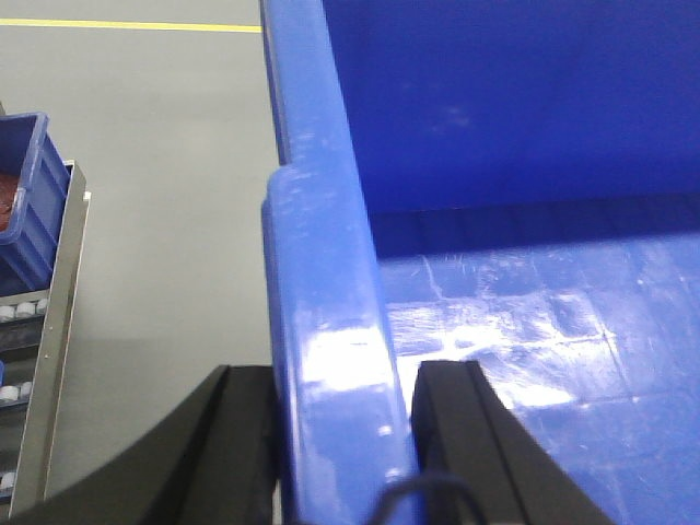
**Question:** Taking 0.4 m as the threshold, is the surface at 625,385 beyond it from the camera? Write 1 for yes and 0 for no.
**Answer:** 0

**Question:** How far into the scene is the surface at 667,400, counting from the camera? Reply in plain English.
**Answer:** It's 0.291 m away.

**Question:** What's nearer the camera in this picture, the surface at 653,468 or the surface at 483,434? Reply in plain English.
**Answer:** It looks like the surface at 483,434 is nearer.

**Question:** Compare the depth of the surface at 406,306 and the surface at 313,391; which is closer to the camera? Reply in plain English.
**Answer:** Should be the surface at 313,391.

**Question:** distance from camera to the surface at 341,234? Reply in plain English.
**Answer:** About 0.096 m from the camera.

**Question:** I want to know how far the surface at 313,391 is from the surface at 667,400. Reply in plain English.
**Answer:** My estimate is 0.273 m.

